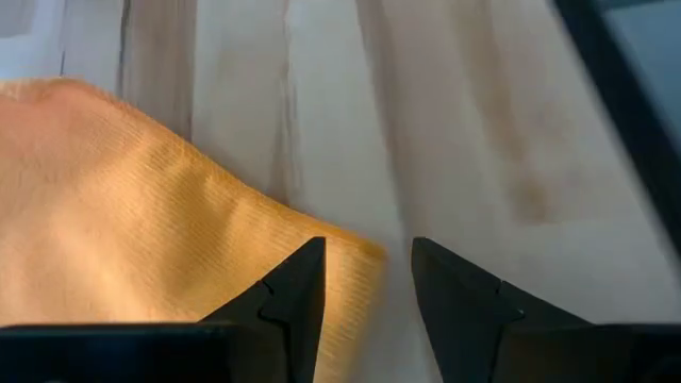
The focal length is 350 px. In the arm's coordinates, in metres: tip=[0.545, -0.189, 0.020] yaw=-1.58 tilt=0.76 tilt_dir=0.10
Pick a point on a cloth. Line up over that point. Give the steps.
Cloth: at (140, 237)
Going straight down, the gripper lands at: (376, 268)
Offset right in the picture ≈ -0.097 m
Offset up in the picture ≈ 0.013 m
Picture right, in the arm's axes = (cos(yaw), sin(yaw)) = (cos(-1.58), sin(-1.58)) = (-0.009, -1.000)
Picture up, in the arm's axes = (-sin(yaw), cos(yaw)) = (1.000, -0.009)
Move = offset right × picture right + offset up × picture up = -0.097 × (-0.009, -1.000) + 0.013 × (1.000, -0.009) = (0.014, 0.097) m
Target = tip + move = (0.545, -0.189) + (0.014, 0.097) = (0.559, -0.092) m
Distance to move = √(0.014² + 0.097²) = 0.098 m
Already lined up (within 0.02 m)? 0.098 ≥ 0.02, so no
